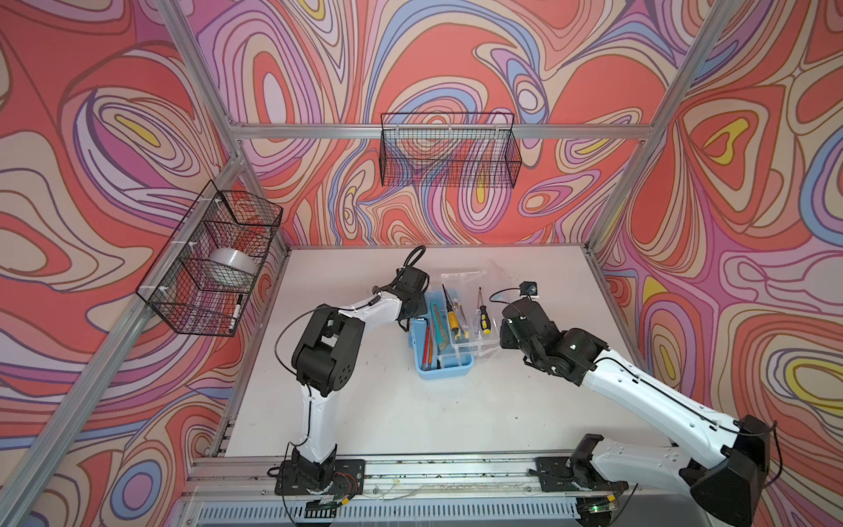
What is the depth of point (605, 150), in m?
1.001
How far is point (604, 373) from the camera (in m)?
0.491
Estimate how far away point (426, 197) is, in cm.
112.7
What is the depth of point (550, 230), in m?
1.247
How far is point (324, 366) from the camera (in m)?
0.533
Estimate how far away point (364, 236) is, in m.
1.245
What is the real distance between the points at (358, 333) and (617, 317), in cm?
93.6
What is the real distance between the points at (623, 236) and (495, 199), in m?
0.453
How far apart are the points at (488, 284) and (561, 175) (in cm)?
45.3
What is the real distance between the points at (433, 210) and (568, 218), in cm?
50.5
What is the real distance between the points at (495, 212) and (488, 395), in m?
0.639
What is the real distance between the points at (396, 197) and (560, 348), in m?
0.781
